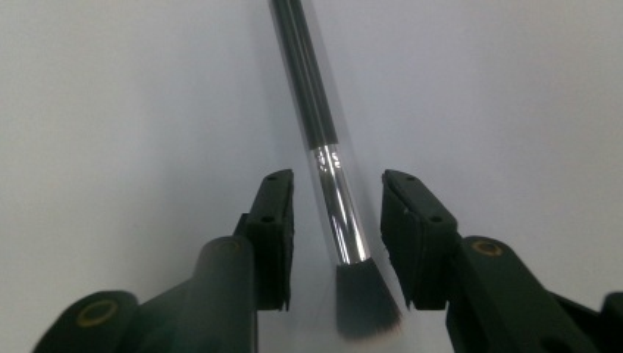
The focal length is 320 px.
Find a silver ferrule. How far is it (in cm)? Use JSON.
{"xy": [348, 239], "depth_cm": 12.2}
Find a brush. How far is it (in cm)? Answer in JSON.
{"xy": [369, 312], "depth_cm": 12.9}
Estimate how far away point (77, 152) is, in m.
0.14
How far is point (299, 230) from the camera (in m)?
0.13
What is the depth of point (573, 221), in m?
0.13
